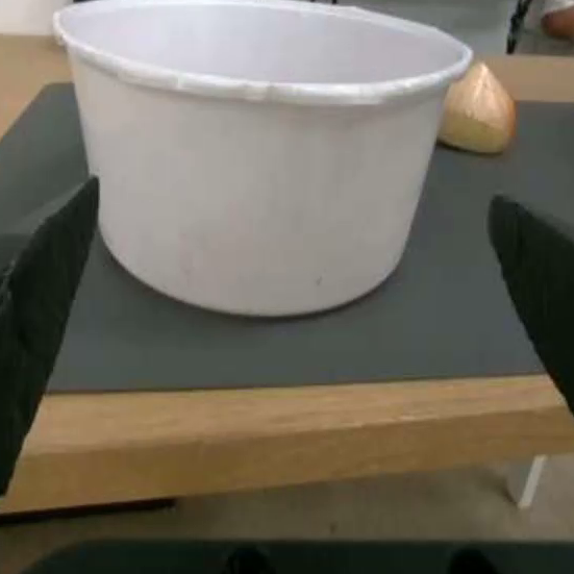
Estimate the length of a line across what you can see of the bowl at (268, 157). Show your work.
Physical size ≈ 17.7 cm
Edge pixels: (83, 139), (425, 173)
Size in pixels = √((425 − 83)² + (173 − 139)²) = 344 px
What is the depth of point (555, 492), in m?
1.189
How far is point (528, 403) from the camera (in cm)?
22.5
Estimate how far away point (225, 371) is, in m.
0.229
